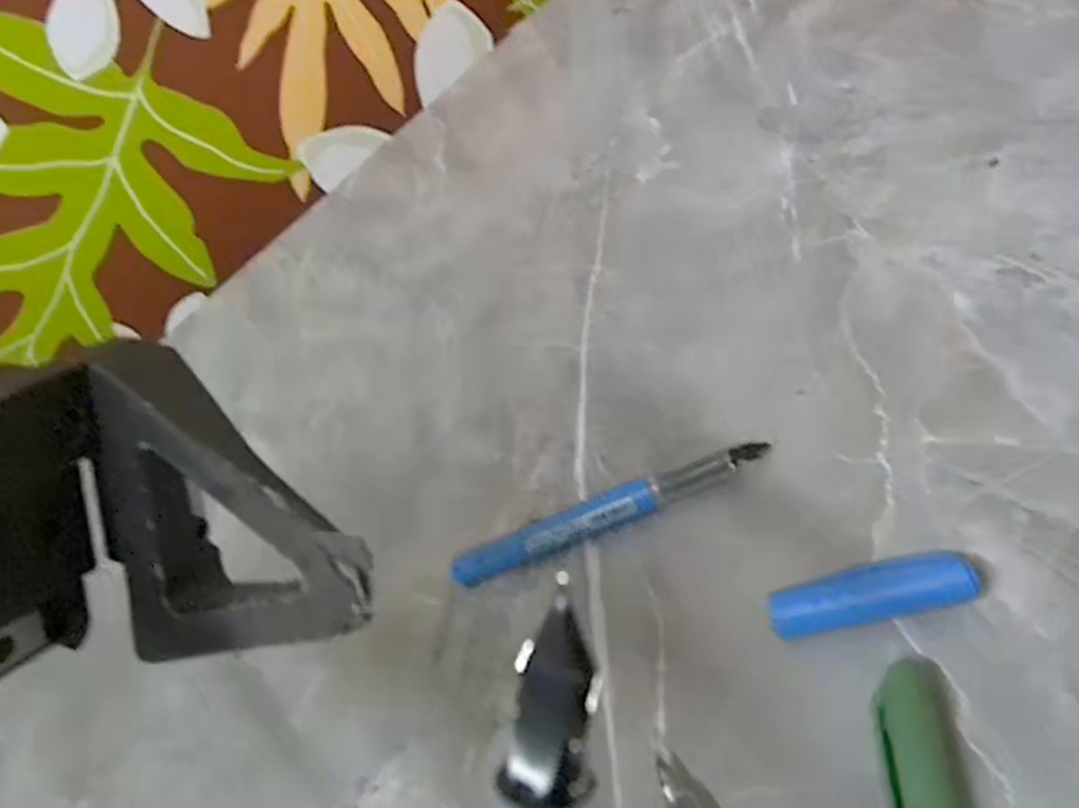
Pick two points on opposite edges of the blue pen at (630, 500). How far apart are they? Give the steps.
Real span ≈ 12.1 cm
Opposite edges: (453, 577), (766, 443)
Span in the image = √((766 - 453)² + (577 - 443)²) = 340 px
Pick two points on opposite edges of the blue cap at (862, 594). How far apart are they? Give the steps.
Real span ≈ 5.9 cm
Opposite edges: (771, 615), (978, 569)
Span in the image = √((978 - 771)² + (615 - 569)²) = 212 px
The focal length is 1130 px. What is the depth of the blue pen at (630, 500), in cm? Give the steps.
Depth = focal length · real span / span in the image = 1130 · 12.1 / 340 = 40.2 cm
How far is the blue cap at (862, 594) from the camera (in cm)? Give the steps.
Depth = focal length · real span / span in the image = 1130 · 5.9 / 212 = 31.4 cm
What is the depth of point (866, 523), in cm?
35.2
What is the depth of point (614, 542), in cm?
39.6
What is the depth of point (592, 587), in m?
0.387
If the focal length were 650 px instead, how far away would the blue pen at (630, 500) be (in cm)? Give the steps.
Depth = focal length · real span / span in the image = 650 · 12.1 / 340 = 23.1 cm
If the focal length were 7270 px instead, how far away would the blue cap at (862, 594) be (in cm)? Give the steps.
Depth = focal length · real span / span in the image = 7270 · 5.9 / 212 = 202.3 cm
